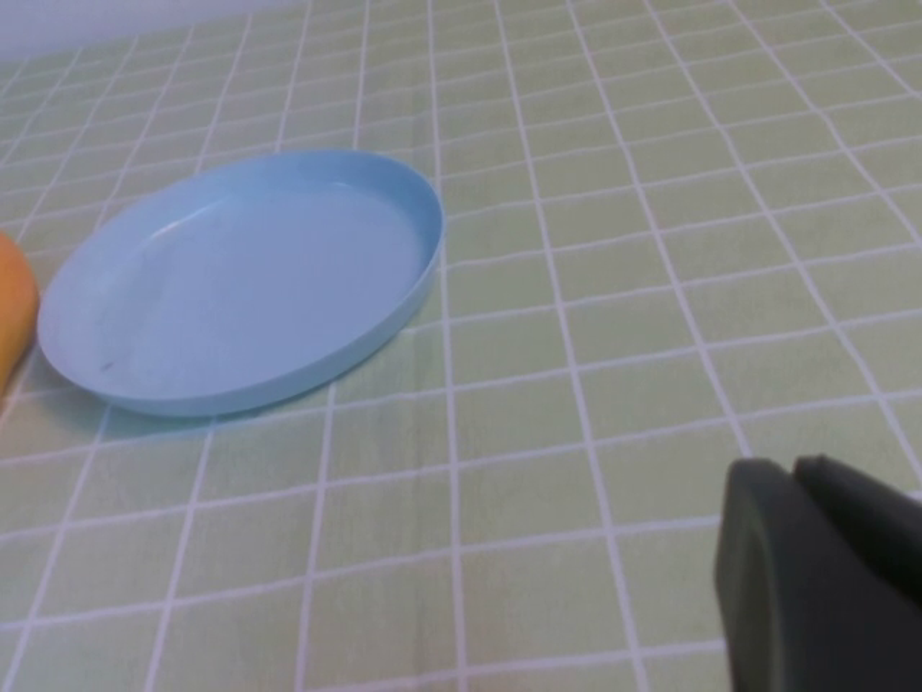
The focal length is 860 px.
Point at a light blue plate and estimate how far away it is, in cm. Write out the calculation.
Pixel: (247, 289)
Opposite edges: (42, 350), (443, 223)
Apparent size = √((443 − 42)² + (350 − 223)²) = 421 px
Physical size ≈ 18.0 cm
Distance = focal length × physical size / apparent size = 860 × 18.0 / 421 = 36.8 cm
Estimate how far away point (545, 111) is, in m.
0.49
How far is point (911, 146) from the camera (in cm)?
41.4
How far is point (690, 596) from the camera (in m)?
0.26
